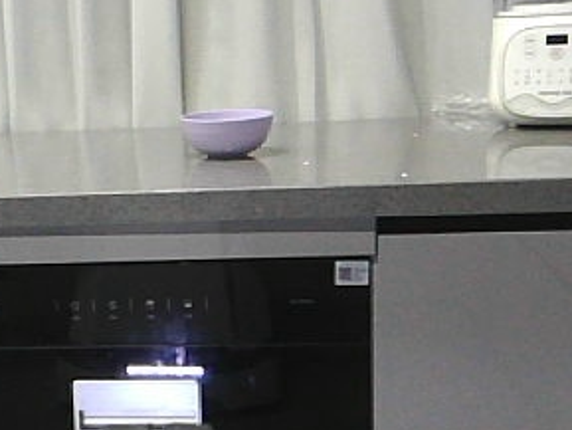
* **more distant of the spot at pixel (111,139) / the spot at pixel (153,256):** the spot at pixel (111,139)
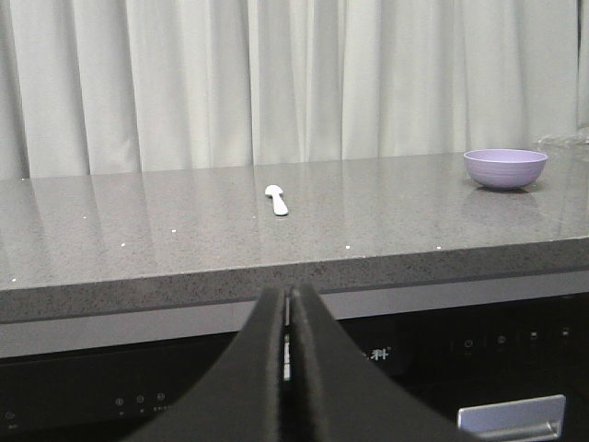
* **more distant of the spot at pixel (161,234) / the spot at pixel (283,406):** the spot at pixel (161,234)
